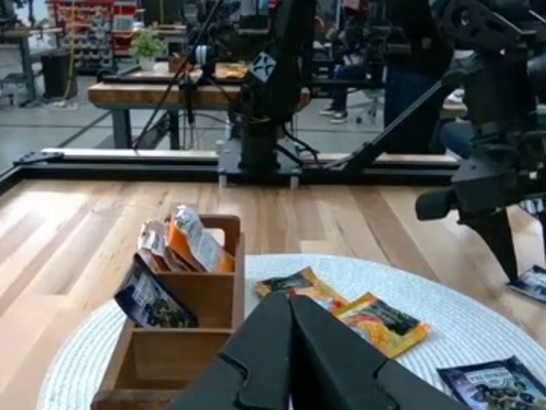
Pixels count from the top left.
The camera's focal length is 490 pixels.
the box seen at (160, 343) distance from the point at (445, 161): 24.2 in
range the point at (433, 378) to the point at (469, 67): 11.2 in
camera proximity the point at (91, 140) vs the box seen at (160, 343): the box seen at (160, 343)
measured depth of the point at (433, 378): 13.4 in
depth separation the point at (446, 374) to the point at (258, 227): 9.7 in
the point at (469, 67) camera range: 18.3 in
